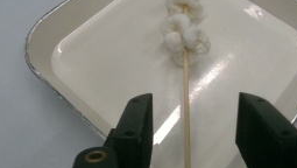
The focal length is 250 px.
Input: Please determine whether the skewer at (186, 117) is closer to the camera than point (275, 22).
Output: yes
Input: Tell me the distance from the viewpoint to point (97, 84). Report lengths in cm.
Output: around 15.6 centimeters
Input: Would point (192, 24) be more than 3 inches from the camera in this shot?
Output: yes
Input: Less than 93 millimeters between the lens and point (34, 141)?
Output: no
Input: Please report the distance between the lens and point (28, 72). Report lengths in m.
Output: around 0.164 meters
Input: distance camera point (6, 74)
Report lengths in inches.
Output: around 6.5 inches
